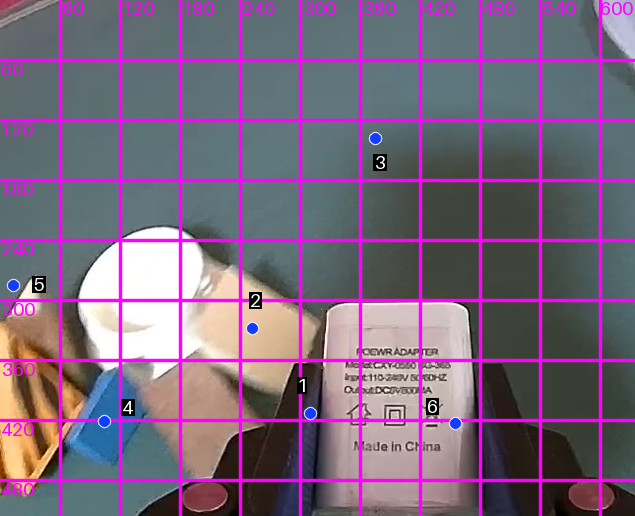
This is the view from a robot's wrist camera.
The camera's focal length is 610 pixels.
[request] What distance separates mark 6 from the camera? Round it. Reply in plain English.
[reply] Looks like 11 cm.
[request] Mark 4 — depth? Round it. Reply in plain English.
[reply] Mark 4 sits about 19 cm away.
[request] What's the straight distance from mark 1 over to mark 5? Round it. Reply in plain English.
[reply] ~21 cm
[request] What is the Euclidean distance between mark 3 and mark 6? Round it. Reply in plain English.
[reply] Straight line: 19 cm.
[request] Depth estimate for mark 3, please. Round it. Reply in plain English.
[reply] Depth: 28 cm.
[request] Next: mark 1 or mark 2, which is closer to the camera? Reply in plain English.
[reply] Looks like mark 1.
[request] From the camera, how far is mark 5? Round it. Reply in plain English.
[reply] Around 26 cm.
